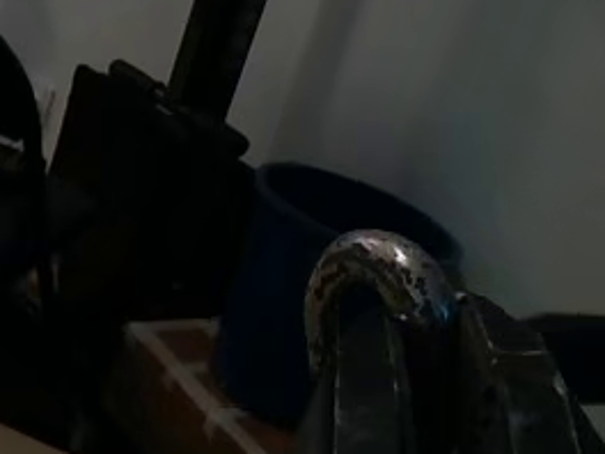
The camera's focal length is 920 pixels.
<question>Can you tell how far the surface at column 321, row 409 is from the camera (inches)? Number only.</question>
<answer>3.3</answer>
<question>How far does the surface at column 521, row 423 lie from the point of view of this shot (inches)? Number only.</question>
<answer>3.1</answer>
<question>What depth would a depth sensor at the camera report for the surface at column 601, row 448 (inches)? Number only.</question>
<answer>3.0</answer>
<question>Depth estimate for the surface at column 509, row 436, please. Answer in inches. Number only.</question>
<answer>3.0</answer>
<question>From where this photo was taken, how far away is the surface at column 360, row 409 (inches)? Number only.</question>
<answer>3.1</answer>
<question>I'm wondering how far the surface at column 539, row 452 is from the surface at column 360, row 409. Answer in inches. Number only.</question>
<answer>0.6</answer>
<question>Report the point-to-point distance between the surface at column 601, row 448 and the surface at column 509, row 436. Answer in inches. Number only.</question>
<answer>0.3</answer>
